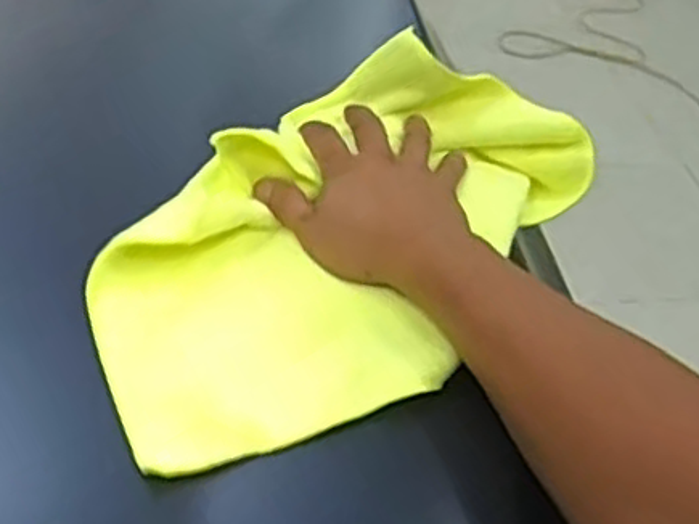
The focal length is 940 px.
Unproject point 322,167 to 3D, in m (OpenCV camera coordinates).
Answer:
(-0.017, -0.059, 0.588)

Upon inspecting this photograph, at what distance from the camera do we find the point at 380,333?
0.52 metres

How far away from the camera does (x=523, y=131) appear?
65.9cm

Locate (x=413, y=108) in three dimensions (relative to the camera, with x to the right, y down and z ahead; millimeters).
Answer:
(44, -105, 644)

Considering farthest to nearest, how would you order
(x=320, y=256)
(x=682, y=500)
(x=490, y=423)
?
(x=320, y=256) > (x=490, y=423) > (x=682, y=500)

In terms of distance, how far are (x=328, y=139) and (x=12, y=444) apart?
0.99m

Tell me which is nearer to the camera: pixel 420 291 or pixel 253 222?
pixel 420 291

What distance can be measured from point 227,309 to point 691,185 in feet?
8.30

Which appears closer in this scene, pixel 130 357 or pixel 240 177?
pixel 130 357

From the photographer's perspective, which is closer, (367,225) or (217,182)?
(367,225)

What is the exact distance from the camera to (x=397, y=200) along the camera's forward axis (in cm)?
53.1

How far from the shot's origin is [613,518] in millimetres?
403

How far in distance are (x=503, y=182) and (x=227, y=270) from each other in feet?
0.69

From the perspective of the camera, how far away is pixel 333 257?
548mm

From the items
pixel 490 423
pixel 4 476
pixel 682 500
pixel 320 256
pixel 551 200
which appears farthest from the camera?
pixel 4 476

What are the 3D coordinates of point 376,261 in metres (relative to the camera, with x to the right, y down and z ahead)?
(0.015, 0.000, 0.529)

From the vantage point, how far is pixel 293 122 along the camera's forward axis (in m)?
0.63

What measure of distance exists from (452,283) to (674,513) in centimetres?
16.7

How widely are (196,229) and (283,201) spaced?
0.191 ft

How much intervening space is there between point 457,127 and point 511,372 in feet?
0.84

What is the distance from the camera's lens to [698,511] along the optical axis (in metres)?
0.37

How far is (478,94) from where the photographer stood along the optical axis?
0.65m

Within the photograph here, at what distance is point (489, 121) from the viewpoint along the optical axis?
0.66m
